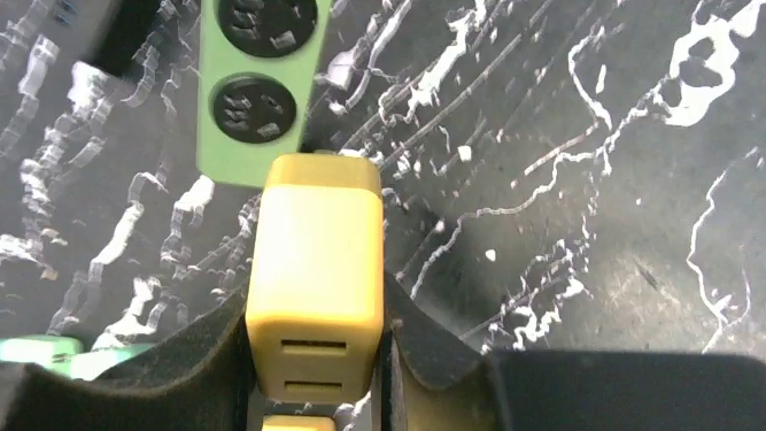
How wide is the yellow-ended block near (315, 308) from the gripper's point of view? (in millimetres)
26 millimetres

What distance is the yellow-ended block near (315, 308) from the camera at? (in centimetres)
9.5 centimetres

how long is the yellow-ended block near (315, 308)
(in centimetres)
5.7 centimetres

